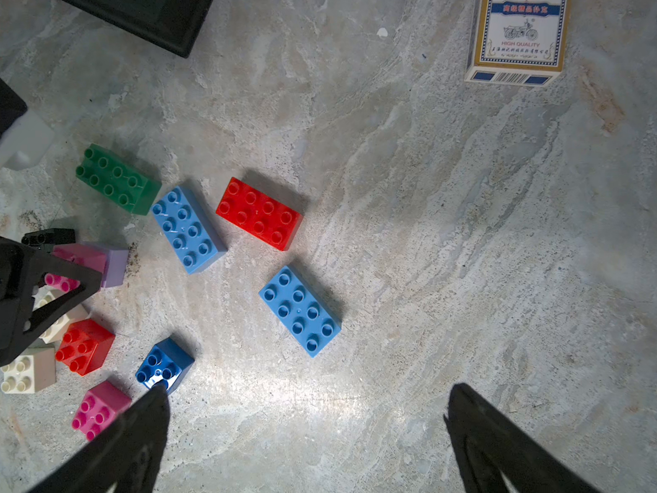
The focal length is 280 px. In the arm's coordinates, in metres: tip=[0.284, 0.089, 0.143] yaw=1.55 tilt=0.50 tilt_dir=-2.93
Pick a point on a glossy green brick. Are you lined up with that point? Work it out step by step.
Glossy green brick: pixel (102, 172)
Spot straight below the gripper: (324, 314)
Gap right in the image ≈ -0.193 m
Gap up in the image ≈ 0.104 m
Image right, in the arm's axes = (cos(yaw), sin(yaw)) = (cos(1.55), sin(1.55)) = (0.021, 1.000)
Image up, in the arm's axes = (-sin(yaw), cos(yaw)) = (-1.000, 0.021)
Move = gap right × image right + gap up × image up = -0.193 × (0.021, 1.000) + 0.104 × (-1.000, 0.021) = (-0.108, -0.191) m
Goal = tip + move = (0.284, 0.089) + (-0.108, -0.191) = (0.176, -0.102) m
Distance to move = √((-0.108)² + (-0.191)²) = 0.219 m
Lined up (within 0.02 m)? 0.219 ≥ 0.02, so no
